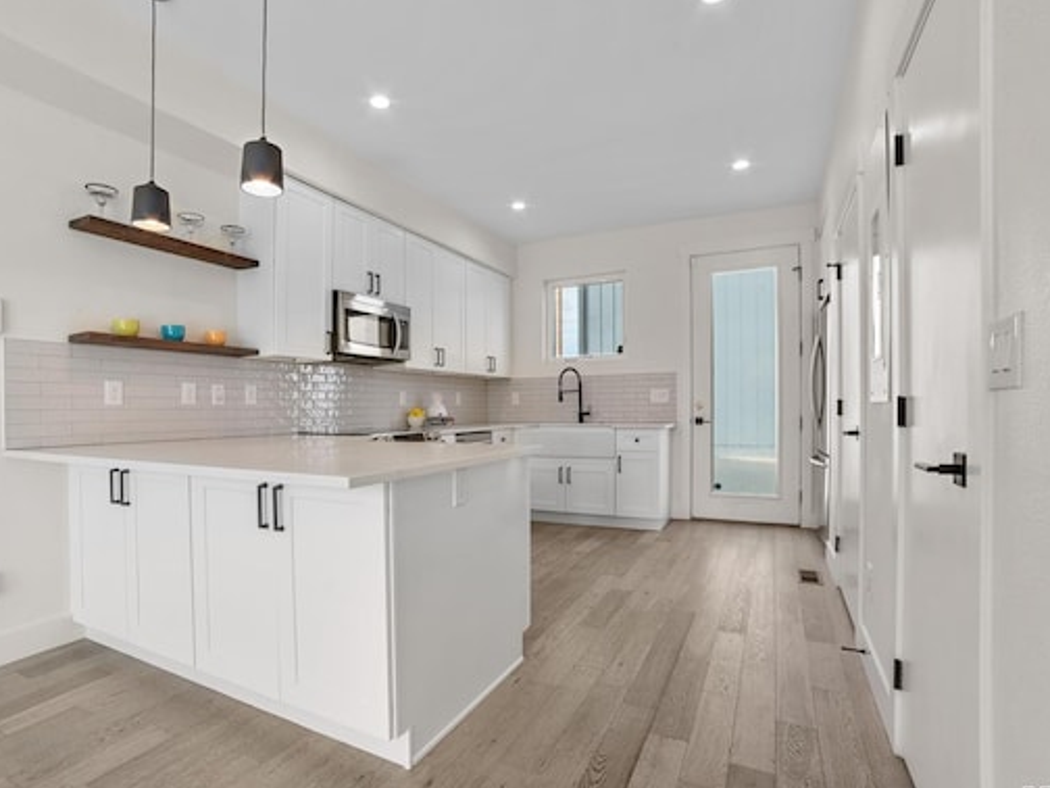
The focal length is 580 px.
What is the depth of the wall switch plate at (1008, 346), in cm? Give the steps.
Edge pixels: (1006, 316), (1005, 390)
Real size ≈ 13.0 cm
Size in the image = √((1006 − 1005)² + (390 − 316)²) = 74 px
Depth = focal length × real size ÷ size in the image = 580 × 13.0 ÷ 74 = 101.9 cm
